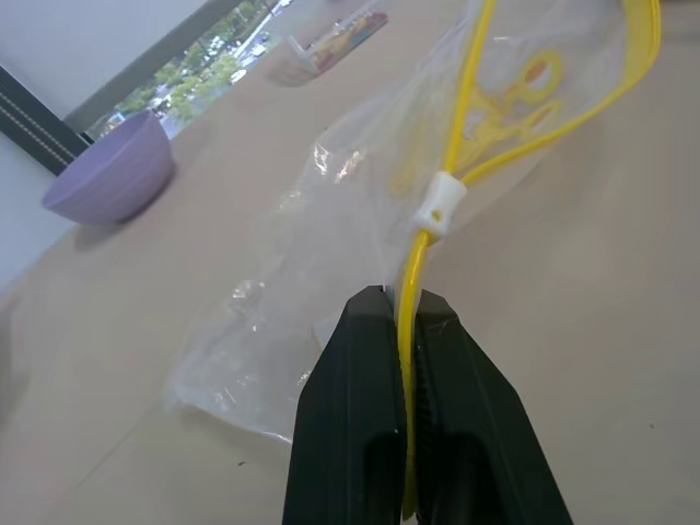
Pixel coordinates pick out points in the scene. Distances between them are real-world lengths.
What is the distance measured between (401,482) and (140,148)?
1.240ft

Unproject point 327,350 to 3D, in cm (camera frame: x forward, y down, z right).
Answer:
(7.0, 1.4, -0.4)

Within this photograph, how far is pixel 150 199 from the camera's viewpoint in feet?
1.229

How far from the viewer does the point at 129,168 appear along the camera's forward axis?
36.4cm

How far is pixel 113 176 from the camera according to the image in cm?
36.2

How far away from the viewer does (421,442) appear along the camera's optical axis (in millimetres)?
64

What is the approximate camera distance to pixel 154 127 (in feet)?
1.208

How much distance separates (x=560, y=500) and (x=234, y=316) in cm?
14.3

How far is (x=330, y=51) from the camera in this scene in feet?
1.170

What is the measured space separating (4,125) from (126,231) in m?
0.385

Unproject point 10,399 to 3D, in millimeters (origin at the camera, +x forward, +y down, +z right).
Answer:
(274, 89, -221)

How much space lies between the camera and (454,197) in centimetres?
7.7

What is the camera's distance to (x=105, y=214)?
376 millimetres

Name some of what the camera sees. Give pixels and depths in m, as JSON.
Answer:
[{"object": "white slider", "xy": [442, 200], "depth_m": 0.076}]
